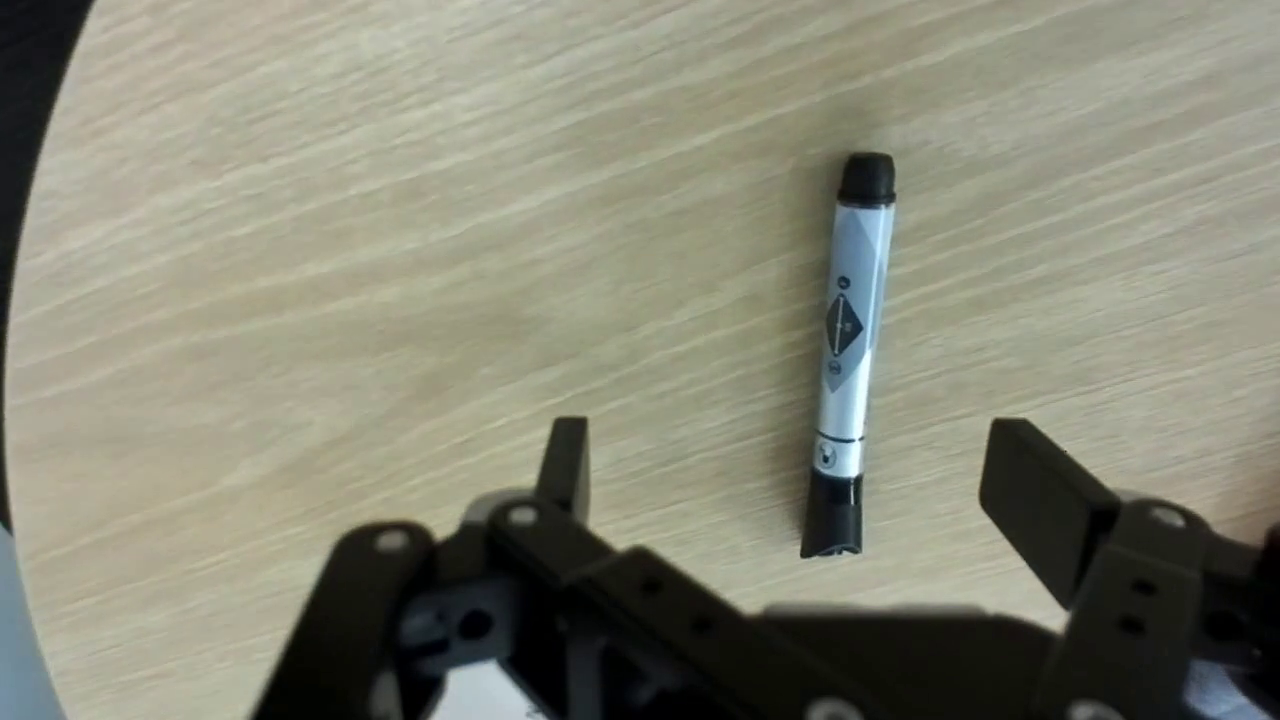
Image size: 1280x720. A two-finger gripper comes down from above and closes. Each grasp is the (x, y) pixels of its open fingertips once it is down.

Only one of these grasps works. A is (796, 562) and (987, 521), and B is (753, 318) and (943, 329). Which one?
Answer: B

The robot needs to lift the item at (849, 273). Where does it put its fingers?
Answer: [[783, 371], [902, 374]]

